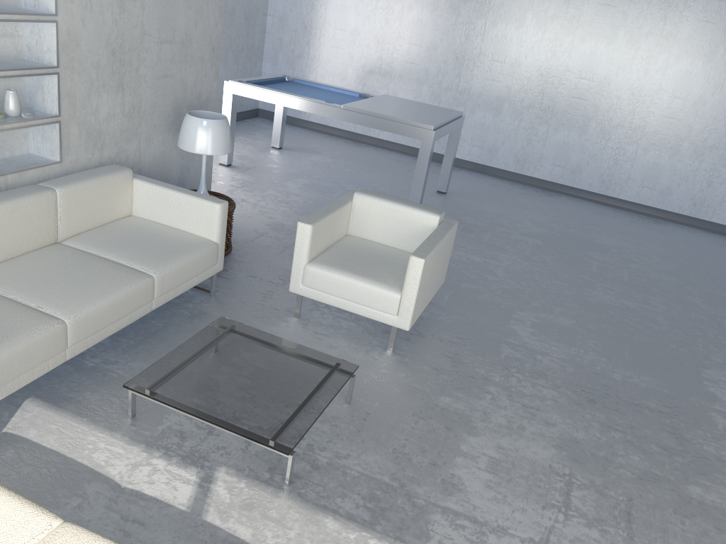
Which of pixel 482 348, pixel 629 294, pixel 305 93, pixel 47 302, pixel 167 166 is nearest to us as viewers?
pixel 47 302

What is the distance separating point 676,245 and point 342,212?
163 inches

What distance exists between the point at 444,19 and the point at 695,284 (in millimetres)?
4081

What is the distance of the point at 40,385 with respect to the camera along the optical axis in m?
2.78

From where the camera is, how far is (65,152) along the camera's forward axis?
136 inches

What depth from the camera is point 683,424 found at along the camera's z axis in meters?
3.36

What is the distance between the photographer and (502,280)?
4.75 meters

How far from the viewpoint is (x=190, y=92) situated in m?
4.34

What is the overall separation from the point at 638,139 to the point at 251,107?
4813mm

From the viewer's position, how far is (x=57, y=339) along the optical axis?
2599 mm

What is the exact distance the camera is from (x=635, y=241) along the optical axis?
6.25 m

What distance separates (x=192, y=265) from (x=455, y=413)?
1594 mm

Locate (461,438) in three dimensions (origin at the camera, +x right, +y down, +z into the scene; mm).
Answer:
(462, 777, 2940)

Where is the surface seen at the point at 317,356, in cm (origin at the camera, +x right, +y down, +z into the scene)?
(-22, 41, 302)

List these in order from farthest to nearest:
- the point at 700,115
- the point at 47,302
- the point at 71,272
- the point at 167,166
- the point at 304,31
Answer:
1. the point at 304,31
2. the point at 700,115
3. the point at 167,166
4. the point at 71,272
5. the point at 47,302

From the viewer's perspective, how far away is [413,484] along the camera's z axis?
2.61m

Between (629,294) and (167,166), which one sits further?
(629,294)

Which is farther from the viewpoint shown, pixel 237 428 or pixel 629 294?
pixel 629 294

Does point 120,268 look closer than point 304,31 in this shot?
Yes

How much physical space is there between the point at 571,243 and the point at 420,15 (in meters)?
3.40

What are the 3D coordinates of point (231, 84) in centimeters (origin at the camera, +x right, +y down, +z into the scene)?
(-124, -177, 592)

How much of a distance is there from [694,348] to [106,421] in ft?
12.1

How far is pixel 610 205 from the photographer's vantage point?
24.0 ft
